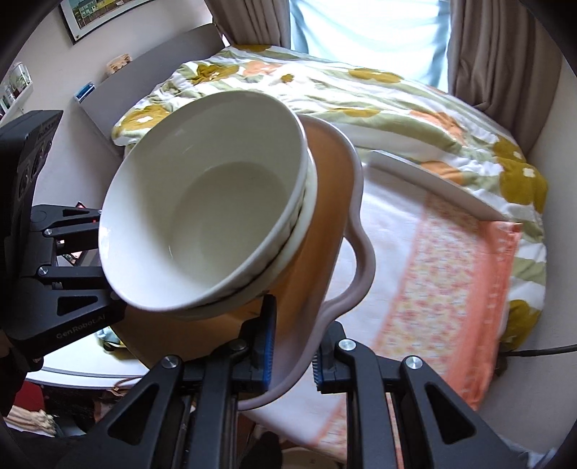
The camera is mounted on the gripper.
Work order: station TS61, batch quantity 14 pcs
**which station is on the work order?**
The work order lists station TS61.

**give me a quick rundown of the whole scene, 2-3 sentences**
This looks like a bedroom, with a bed under a green, yellow and orange patterned quilt and a window with curtains behind it. In front is a tray-like surface with a white and coral patterned cloth. Black gripper parts fill the left and bottom of the view, with nested white bowls and a pale handled piece up close.

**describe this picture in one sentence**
A black gripper holds stacked white bowls and a larger pale handled piece over a tray with a white and coral patterned cloth, with a bed behind.

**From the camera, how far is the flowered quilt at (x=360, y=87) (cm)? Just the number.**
74.0

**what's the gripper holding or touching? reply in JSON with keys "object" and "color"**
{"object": "stacked bowls", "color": "white"}

